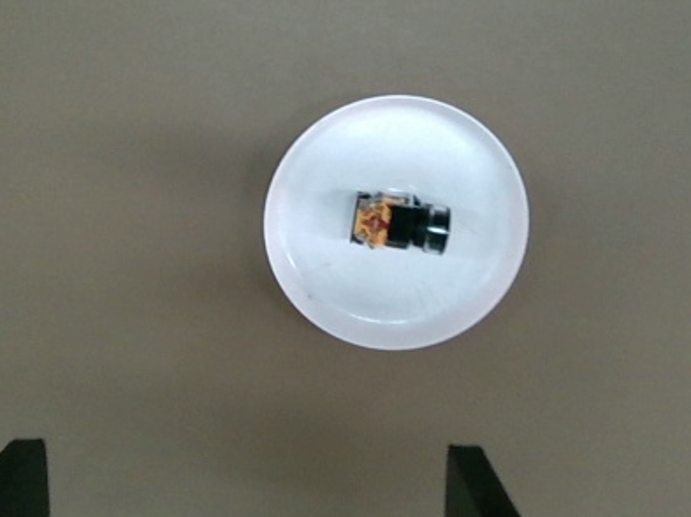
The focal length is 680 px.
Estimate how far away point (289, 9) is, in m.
0.466
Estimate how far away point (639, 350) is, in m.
0.507
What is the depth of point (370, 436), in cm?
53.6
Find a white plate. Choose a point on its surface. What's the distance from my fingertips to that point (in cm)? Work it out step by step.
Where the fingertips would meet: at (253, 461), depth: about 16.4 cm
White plate: at (412, 145), depth: about 47.6 cm
Forward = object depth - fingertip depth = 47.6 - 16.4 = 31.2 cm
Right of the fingertips: about 9.1 cm
Down from the fingertips: about -10.8 cm
Total distance = sqrt(forward^2 + right^2 + down^2) = sqrt(31.2^2 + 9.1^2 + (-10.8)^2) = 34.2 cm
